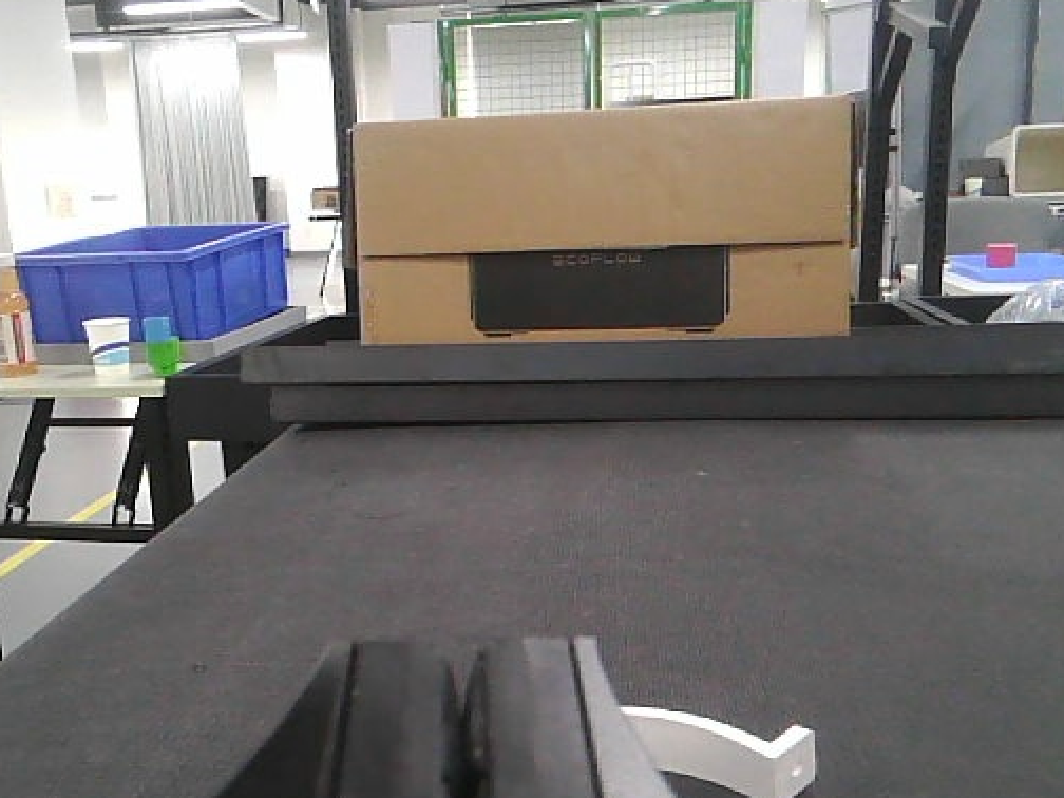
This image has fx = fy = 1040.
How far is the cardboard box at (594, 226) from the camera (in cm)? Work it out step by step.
True size ≈ 48.3 cm
Edge pixels: (359, 238), (850, 215)
Size in pixels = √((850 − 359)² + (238 − 215)²) = 492 px
Distance = focal length × true size ÷ size in pixels = 1040 × 48.3 ÷ 492 = 102.1 cm
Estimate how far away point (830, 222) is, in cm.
100.5
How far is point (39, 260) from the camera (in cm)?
168.3
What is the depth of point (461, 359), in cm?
105.6
